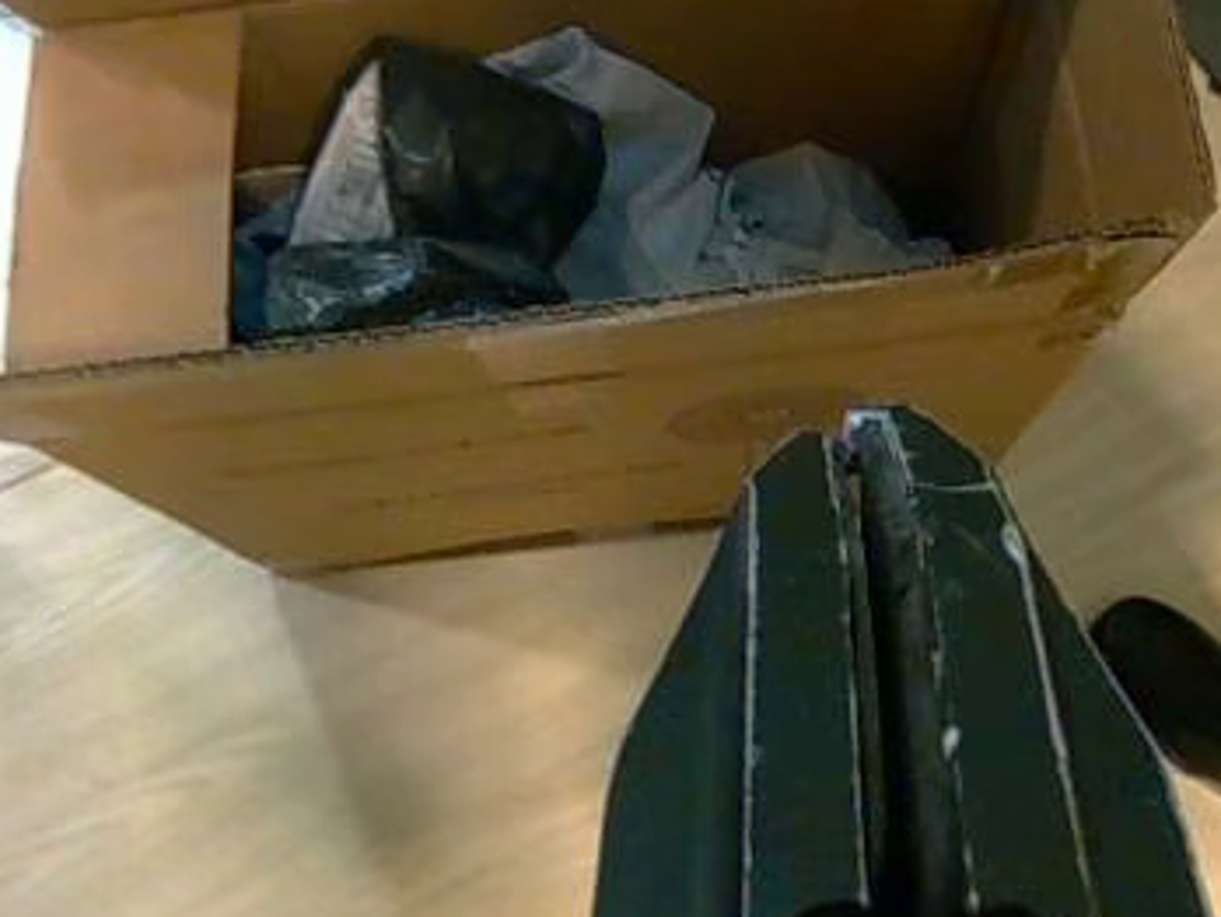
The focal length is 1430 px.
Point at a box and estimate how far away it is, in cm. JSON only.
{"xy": [991, 141], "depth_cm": 66.4}
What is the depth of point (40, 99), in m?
0.56
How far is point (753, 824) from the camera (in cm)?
6.8
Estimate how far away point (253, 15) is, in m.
0.55
